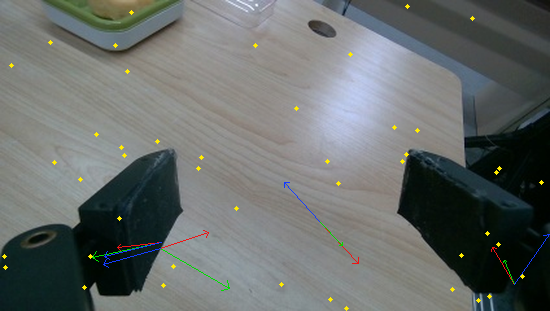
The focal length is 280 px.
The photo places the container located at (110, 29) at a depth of 10.4in.
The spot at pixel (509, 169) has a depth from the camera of 43.9in.
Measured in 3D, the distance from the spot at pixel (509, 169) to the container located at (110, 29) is 54.8in.
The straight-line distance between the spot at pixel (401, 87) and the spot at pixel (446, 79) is 4.3in.
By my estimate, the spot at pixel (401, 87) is 15.5in from the camera.
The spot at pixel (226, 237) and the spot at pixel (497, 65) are 59.6in apart.
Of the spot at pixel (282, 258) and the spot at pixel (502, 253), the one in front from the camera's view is the spot at pixel (502, 253).
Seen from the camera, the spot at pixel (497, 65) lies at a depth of 48.4in.
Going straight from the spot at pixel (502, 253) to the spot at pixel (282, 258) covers 6.2in.
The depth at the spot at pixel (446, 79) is 17.5in.
